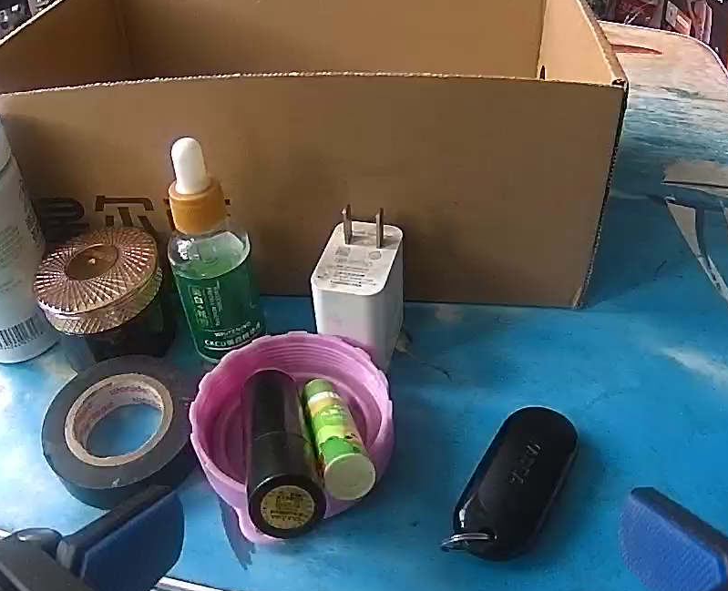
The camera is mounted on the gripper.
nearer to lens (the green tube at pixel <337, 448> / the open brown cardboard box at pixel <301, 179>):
The green tube
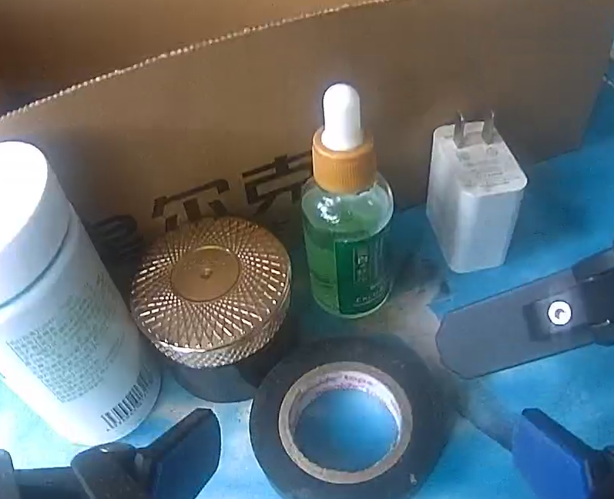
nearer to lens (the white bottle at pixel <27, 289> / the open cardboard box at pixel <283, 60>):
The white bottle
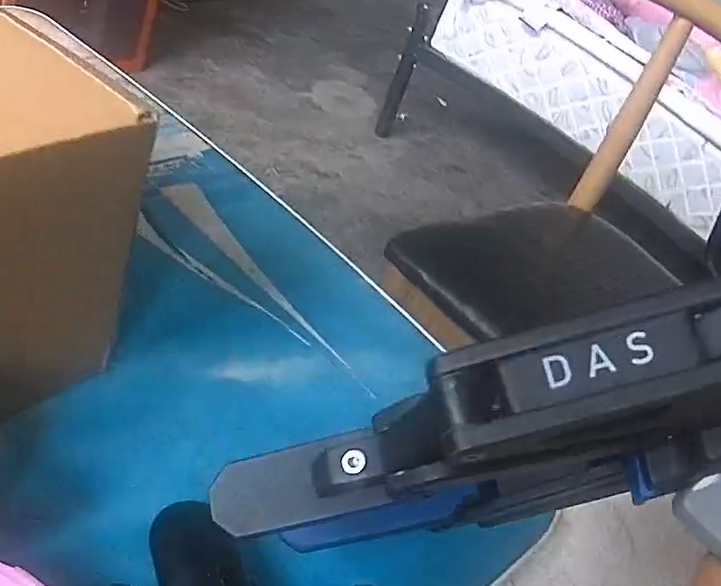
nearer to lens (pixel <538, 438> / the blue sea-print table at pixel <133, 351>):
Pixel <538, 438>
